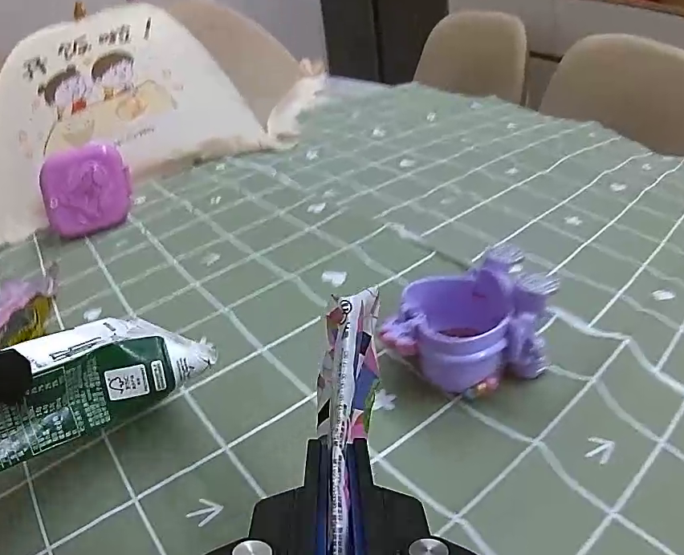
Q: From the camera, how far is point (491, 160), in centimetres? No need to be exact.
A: 49 centimetres.
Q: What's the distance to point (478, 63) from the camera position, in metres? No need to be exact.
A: 1.17 metres.
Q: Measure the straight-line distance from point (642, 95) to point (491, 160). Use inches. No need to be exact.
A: 21 inches.
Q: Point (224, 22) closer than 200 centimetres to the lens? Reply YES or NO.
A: YES.
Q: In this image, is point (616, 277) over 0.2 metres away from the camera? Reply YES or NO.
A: YES.
